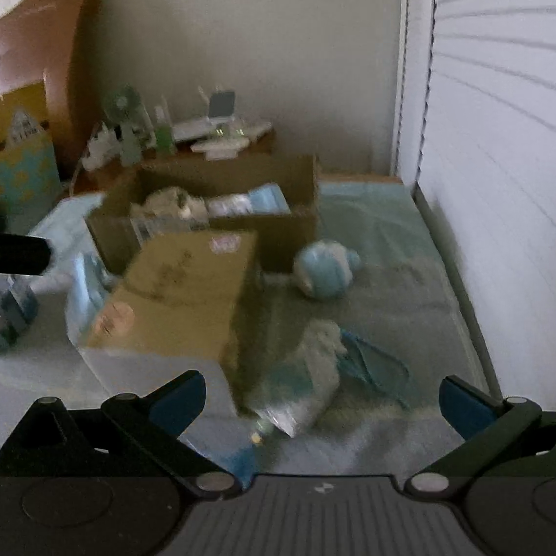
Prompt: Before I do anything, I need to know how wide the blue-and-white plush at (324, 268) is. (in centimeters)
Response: 4.7 cm

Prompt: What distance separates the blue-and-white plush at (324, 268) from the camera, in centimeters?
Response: 27.6 cm

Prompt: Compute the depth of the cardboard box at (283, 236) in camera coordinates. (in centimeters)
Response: 29.9 cm

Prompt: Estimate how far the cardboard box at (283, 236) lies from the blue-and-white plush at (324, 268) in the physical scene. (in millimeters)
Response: 50 mm

